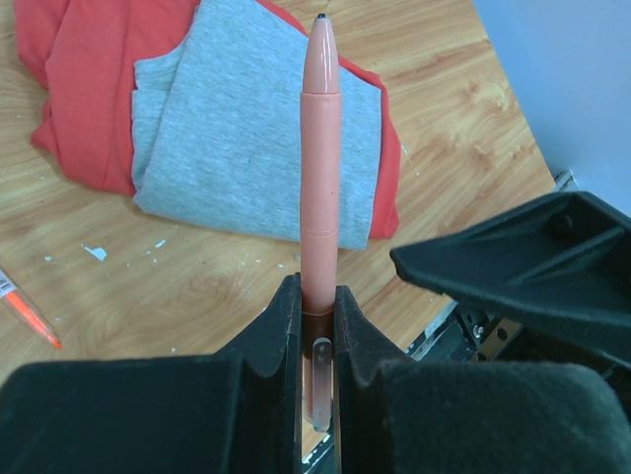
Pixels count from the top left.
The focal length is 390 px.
Does the point at (597, 232) fall at a range of less than 30 cm from the camera? (Y/N)
Y

distance from the point at (75, 153) to the point at (597, 232) in centimeters?
28.6 cm

Distance of the point at (196, 14) relative to the point at (124, 265) in centimeters?
20.0 cm

